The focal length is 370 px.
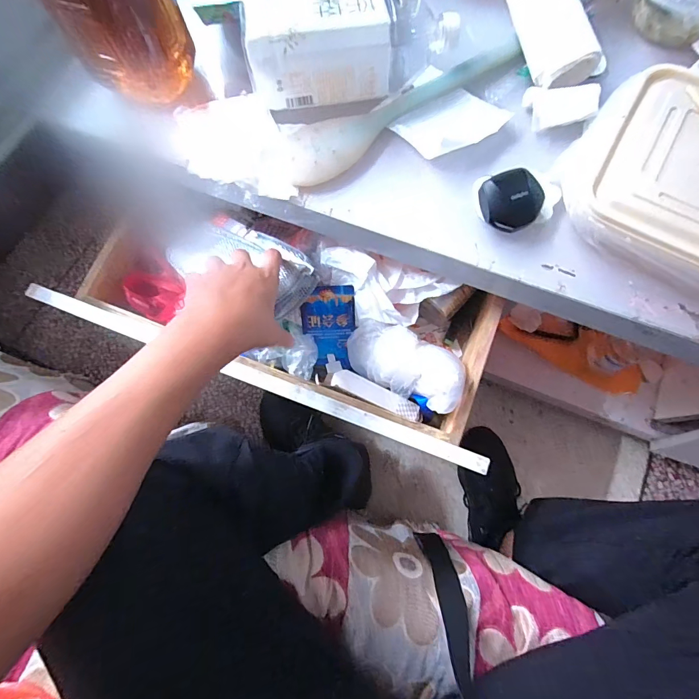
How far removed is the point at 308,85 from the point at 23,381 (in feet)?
1.559

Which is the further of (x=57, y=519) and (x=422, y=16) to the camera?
(x=422, y=16)

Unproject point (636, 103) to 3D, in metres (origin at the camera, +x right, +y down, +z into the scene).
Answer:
(0.266, -0.228, 0.342)

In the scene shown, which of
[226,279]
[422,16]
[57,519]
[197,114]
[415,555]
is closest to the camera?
[57,519]

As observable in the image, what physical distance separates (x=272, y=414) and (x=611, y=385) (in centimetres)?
59.9

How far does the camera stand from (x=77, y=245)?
0.846 meters

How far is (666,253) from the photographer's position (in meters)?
0.308

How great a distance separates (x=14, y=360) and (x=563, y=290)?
0.690 metres

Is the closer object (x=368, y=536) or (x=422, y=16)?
(x=422, y=16)

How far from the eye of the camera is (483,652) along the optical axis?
1.253ft

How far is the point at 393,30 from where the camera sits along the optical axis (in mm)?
332

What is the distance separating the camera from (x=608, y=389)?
645mm

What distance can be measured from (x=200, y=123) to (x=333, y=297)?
0.770 feet

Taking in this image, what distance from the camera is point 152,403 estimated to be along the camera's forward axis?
0.759ft

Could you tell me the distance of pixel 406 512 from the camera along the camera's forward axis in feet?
2.189

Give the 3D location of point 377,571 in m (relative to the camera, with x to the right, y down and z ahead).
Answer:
(0.031, 0.245, 0.407)

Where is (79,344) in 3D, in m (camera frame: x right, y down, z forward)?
(-0.554, -0.010, 0.758)

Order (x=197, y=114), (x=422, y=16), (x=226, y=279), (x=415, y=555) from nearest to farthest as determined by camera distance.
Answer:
(x=226, y=279) → (x=422, y=16) → (x=197, y=114) → (x=415, y=555)

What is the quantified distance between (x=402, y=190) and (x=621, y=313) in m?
0.233

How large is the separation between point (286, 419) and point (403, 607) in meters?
0.350

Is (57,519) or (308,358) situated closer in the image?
(57,519)

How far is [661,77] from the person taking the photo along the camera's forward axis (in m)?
0.343

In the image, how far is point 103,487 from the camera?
0.210 metres
